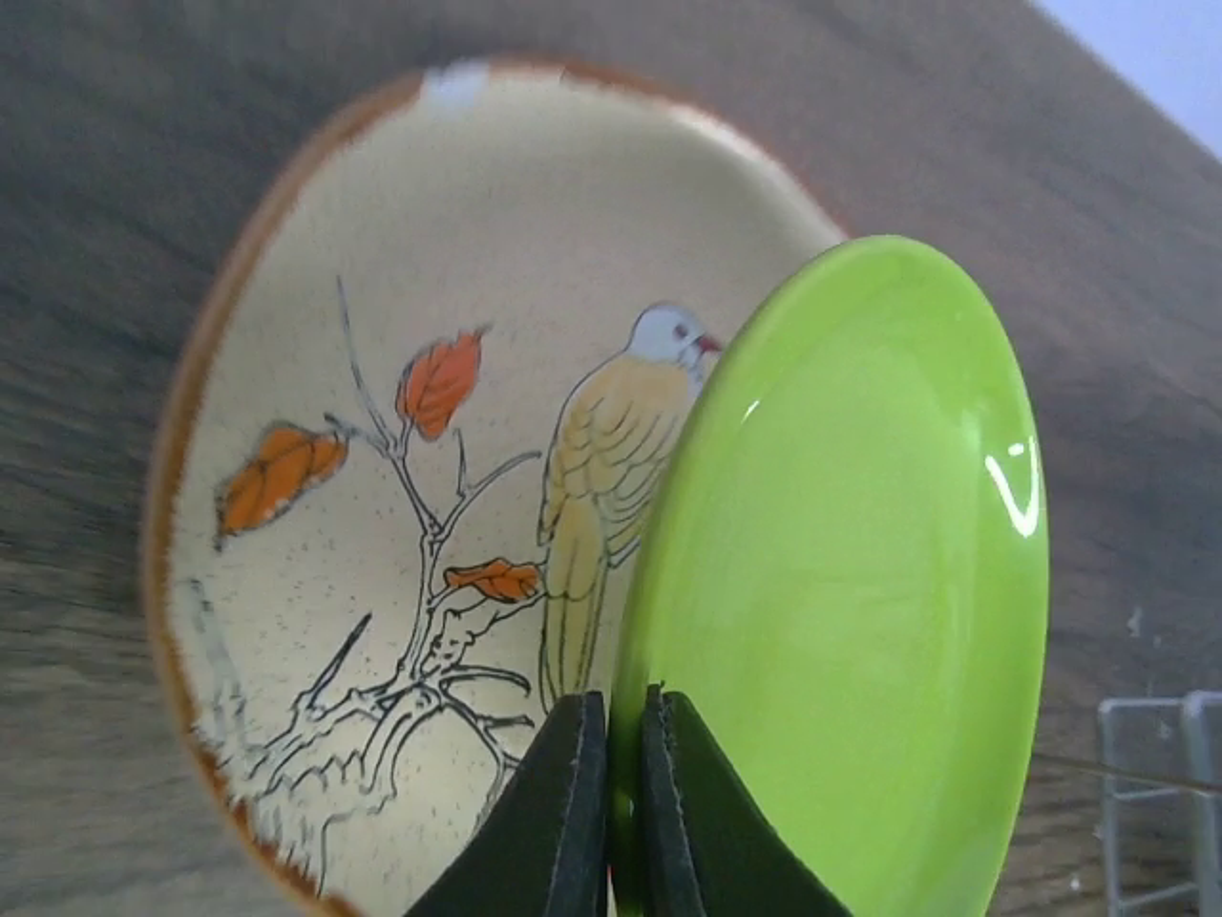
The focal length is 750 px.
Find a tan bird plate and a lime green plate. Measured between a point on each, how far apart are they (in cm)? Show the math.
Tan bird plate: pixel (401, 402), depth ≈ 15.1 cm
Lime green plate: pixel (841, 593), depth ≈ 14.4 cm
Offset across the image ≈ 9.4 cm
Depth offset = 15.1 − 14.4 = 0.7 cm
Distance = √(offset across the image² + depth offset²) = √(9.4² + 0.7²) = 9.4 cm
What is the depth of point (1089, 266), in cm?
33.4
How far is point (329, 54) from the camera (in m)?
0.17
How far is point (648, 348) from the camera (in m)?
0.19
